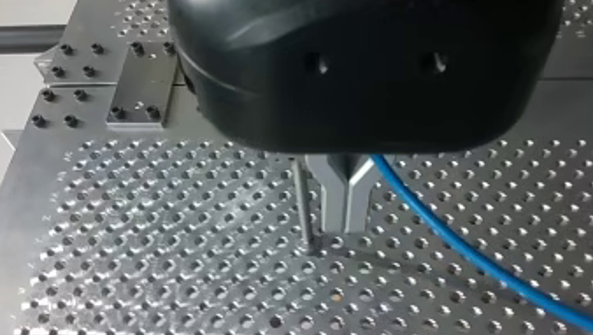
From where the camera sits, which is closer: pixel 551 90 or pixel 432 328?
pixel 432 328

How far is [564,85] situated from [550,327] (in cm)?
21.8

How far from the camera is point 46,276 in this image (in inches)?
15.18

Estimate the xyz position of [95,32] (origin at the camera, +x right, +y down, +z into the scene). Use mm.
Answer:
(-198, -133, 539)

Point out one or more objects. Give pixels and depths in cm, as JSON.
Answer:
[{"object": "bench", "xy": [144, 320], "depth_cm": 35.9}]

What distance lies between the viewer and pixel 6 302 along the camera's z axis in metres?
0.38

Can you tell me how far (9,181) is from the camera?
438 millimetres

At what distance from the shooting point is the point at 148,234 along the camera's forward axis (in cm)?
39.9

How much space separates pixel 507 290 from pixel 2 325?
0.34 m

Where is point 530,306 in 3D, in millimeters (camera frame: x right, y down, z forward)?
(153, 91, 343)

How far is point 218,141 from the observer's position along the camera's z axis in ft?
1.47

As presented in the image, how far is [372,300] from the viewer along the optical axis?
35.4cm

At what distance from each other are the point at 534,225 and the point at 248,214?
0.681 feet

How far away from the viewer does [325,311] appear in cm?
35.6

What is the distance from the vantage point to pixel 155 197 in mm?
421

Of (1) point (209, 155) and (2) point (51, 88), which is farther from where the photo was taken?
(2) point (51, 88)

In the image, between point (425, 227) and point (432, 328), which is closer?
point (432, 328)

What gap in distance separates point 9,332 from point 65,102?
211mm
